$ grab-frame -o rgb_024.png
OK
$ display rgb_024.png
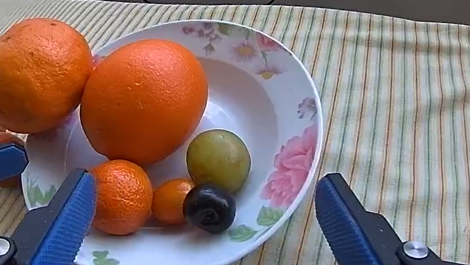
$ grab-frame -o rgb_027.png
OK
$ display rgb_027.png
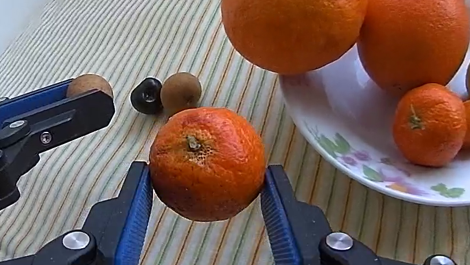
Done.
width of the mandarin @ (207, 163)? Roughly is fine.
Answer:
My estimate is 4 cm.
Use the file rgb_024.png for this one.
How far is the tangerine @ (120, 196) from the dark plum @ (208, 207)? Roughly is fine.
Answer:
Just about 4 cm.
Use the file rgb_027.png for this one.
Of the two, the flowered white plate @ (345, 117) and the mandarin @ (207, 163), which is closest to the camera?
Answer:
Closer: the mandarin
